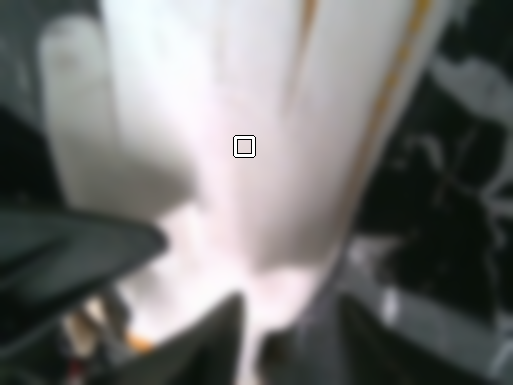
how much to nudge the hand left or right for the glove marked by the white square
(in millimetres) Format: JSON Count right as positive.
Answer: {"right_mm": -16}
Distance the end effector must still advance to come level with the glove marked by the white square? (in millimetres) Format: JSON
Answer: {"result_mm": 37}
